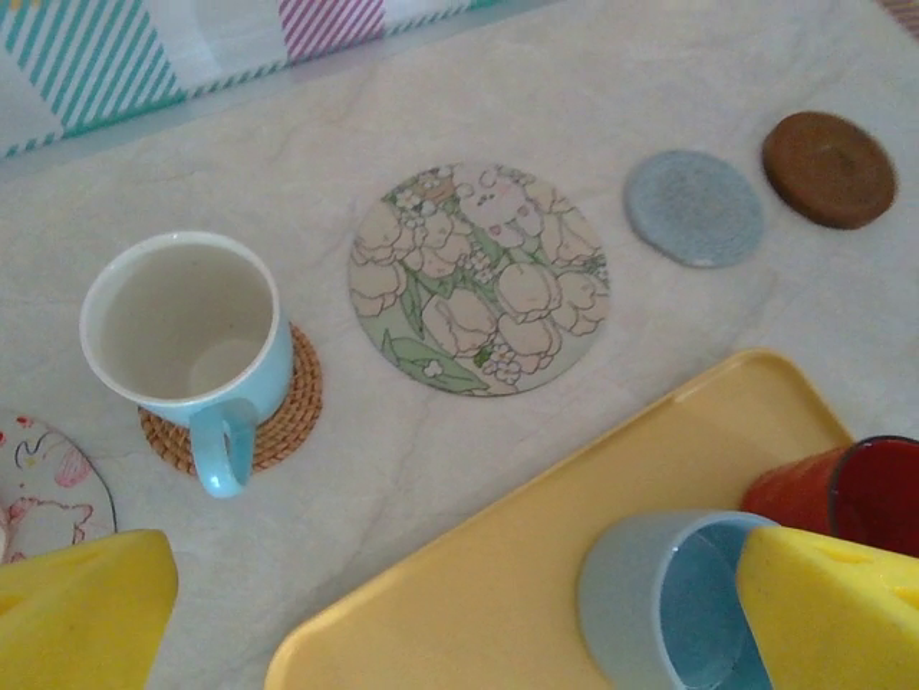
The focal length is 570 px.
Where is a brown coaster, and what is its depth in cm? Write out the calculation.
Position in the image: (829, 168)
Endpoints: (774, 128), (882, 212)
Size in the image = sqrt((882 - 774)^2 + (212 - 128)^2) = 137 px
Real size: about 10.7 cm
Distance = focal length * real size / size in the image = 570 * 10.7 / 137 = 44.5 cm
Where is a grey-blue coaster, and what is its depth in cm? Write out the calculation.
Position in the image: (692, 209)
Endpoints: (628, 175), (760, 241)
Size in the image = sqrt((760 - 628)^2 + (241 - 175)^2) = 148 px
Real size: about 11.2 cm
Distance = focal length * real size / size in the image = 570 * 11.2 / 148 = 43.1 cm
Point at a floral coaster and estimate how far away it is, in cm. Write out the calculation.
Position in the image: (477, 278)
Endpoints: (349, 280), (608, 280)
Size in the image = 608 - 349 = 259 px
Real size: about 18.0 cm
Distance = focal length * real size / size in the image = 570 * 18.0 / 259 = 39.6 cm
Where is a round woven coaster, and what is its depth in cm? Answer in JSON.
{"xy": [290, 417], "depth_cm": 33.6}
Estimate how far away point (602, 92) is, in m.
0.468
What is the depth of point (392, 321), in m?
0.370
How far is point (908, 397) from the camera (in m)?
0.393
